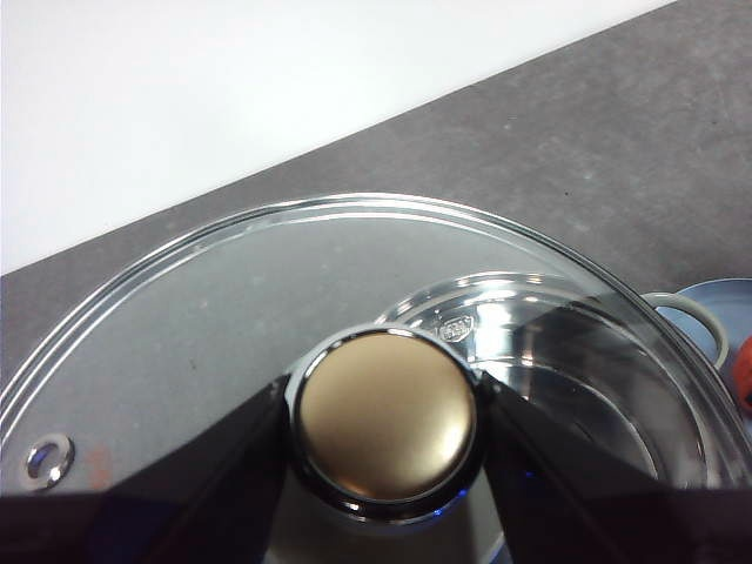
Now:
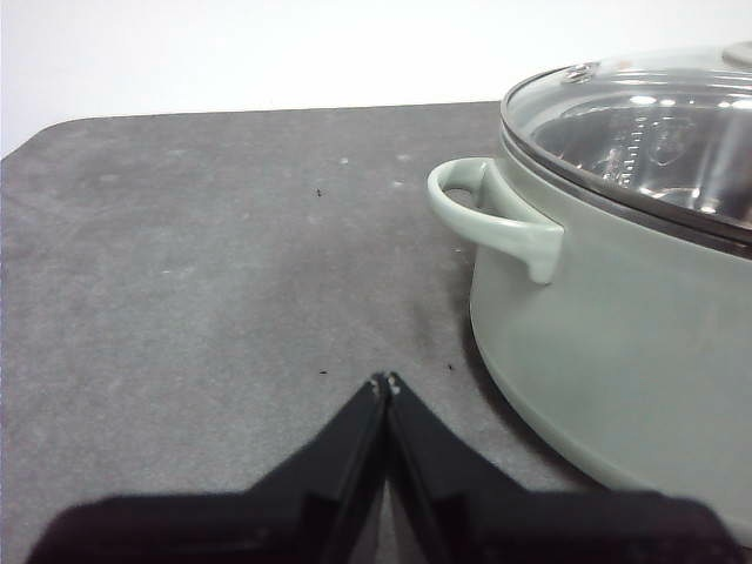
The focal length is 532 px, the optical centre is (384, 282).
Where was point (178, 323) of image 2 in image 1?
out of view
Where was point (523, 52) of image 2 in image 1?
[338, 109]
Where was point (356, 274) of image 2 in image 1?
hidden
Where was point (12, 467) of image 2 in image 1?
out of view
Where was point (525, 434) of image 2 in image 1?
out of view
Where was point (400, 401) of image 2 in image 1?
on the gripper
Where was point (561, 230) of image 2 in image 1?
out of view
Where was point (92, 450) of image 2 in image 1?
out of view
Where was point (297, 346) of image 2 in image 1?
out of view
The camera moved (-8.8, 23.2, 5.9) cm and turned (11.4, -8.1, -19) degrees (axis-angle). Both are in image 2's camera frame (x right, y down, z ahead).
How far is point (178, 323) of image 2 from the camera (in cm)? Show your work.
In image 1: out of view, so can't triangulate
Estimated depth ~ 34.7 cm
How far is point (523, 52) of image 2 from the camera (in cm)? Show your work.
In image 1: (338, 109)
Lens distortion: small
With the camera's turn undone = (338, 109) rotated by (-11.4, 8.1, 19) degrees = (452, 225)
Parallax in y = 225 - 52 = 173 px
Pixels from centre = 225 - 282 = -57 px
Depth = (focal length * move down - pixels from centre * move ahead) / parallax = (532 * 23.2 - (-57) * 5.9) / 173 = (12342.4 - (-336.3)) / 173 = 12678.7 / 173 = 73.3 cm
